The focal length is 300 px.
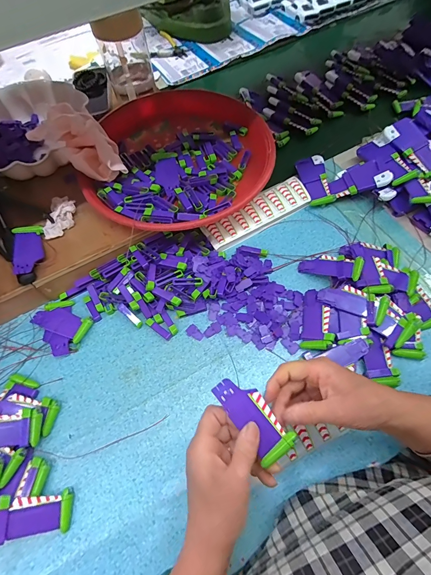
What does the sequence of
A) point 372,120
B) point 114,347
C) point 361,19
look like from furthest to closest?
1. point 361,19
2. point 372,120
3. point 114,347

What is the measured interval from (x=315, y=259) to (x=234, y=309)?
0.154 metres

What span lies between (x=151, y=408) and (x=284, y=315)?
22.8cm

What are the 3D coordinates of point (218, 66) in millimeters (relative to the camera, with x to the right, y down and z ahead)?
(7, -556, 747)

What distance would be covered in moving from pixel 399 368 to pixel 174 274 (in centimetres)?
34.4

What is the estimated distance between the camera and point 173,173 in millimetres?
480

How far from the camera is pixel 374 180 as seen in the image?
1.634 feet

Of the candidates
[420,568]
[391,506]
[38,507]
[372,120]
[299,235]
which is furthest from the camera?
[372,120]

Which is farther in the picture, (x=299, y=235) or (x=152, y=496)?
(x=299, y=235)

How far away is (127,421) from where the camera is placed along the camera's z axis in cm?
39.6

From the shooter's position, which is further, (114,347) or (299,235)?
(299,235)

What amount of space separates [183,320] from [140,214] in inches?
6.64

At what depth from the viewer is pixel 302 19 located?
801 mm

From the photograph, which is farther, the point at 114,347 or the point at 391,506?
the point at 114,347

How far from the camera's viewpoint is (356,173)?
20.35 inches

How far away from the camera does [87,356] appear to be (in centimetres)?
43.4

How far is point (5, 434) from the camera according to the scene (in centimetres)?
36.6

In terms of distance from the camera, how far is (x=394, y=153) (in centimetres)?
51.1

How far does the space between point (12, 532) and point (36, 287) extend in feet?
0.952

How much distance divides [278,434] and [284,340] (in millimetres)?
164

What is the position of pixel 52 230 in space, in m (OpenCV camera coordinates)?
(-0.247, -0.086, 0.449)

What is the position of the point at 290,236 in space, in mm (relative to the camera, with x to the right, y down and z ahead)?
(129, -88, 512)

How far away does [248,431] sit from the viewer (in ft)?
0.926
